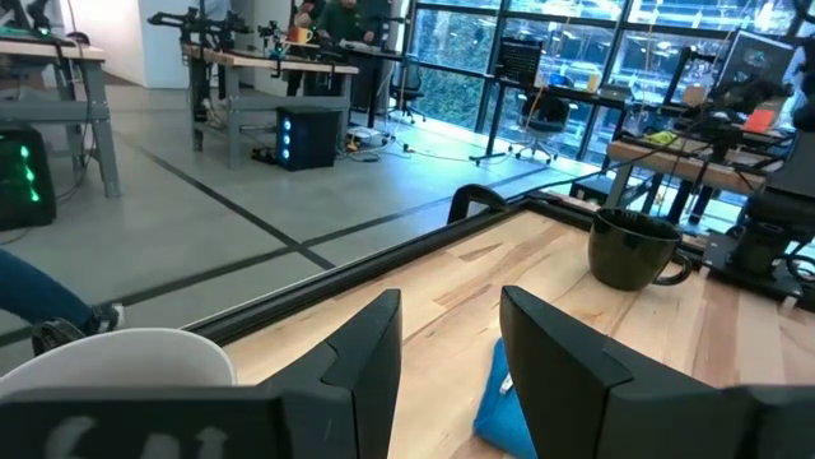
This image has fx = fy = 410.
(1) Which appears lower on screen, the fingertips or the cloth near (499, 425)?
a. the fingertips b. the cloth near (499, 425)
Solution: b.
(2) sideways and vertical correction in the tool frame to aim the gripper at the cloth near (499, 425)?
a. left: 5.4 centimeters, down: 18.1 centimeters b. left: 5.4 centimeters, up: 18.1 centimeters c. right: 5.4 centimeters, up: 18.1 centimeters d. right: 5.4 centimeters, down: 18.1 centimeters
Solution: d.
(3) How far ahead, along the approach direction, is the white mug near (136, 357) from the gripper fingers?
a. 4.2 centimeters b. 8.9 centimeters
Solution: b.
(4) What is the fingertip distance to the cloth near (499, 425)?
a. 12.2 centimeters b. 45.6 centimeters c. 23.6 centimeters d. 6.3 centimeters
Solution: c.
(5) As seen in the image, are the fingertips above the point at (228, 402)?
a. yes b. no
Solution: a.
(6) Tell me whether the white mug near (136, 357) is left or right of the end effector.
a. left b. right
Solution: a.
